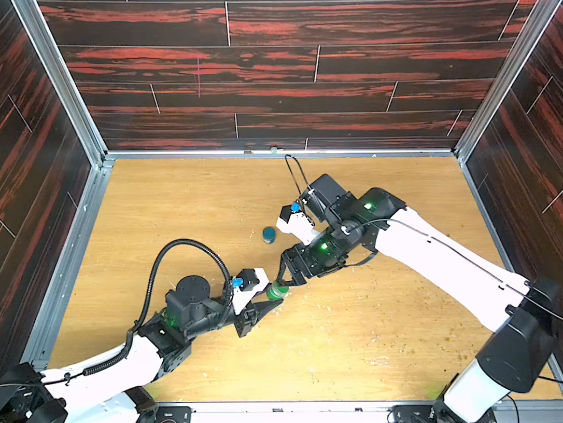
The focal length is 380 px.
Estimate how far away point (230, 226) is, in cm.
106.0
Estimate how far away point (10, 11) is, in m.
0.849
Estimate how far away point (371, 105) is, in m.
1.114
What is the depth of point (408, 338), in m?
0.867
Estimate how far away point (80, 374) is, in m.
0.491
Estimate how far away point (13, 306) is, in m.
0.851
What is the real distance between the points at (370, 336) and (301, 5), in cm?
77.2
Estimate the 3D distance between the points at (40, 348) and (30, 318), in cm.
8.9
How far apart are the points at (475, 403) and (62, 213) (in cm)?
104.1
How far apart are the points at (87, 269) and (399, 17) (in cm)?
99.4
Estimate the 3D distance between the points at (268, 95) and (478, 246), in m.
0.709
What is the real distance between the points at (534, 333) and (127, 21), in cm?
96.3
